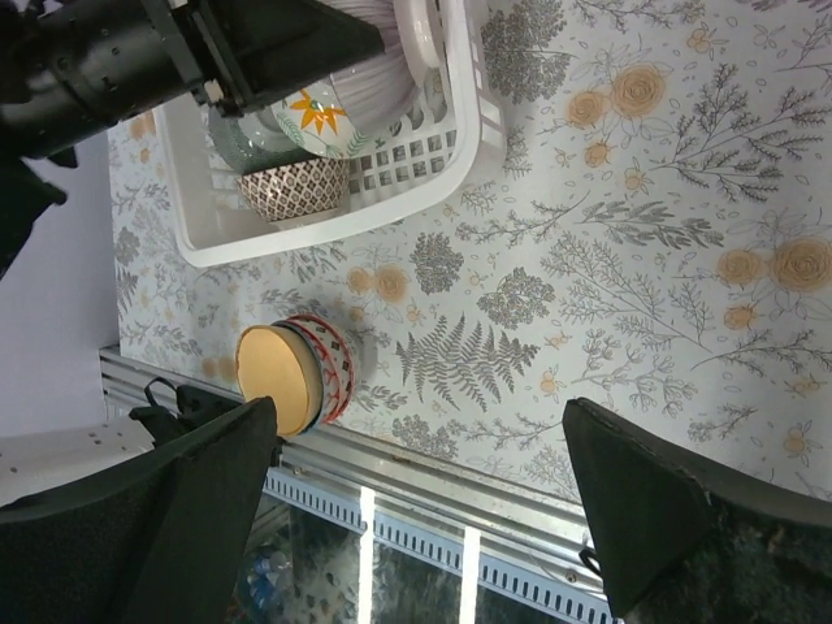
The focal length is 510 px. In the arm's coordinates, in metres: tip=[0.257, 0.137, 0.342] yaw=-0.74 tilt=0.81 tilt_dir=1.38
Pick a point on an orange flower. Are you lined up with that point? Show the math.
Orange flower: at (319, 113)
Going straight down, the gripper lands at: (609, 268)
Gap right in the picture ≈ -0.221 m
Gap up in the picture ≈ 0.130 m
Picture right, in the arm's axes = (cos(yaw), sin(yaw)) = (cos(-0.74), sin(-0.74)) = (0.738, -0.674)
Picture up, in the arm's axes = (-sin(yaw), cos(yaw)) = (0.674, 0.738)
Move = gap right × picture right + gap up × picture up = -0.221 × (0.738, -0.674) + 0.130 × (0.674, 0.738) = (-0.075, 0.245) m
Target = tip + move = (0.257, 0.137) + (-0.075, 0.245) = (0.182, 0.382) m
Length of the move = √((-0.075)² + 0.245²) = 0.256 m
Lined up (within 0.02 m)? 0.256 ≥ 0.02, so no
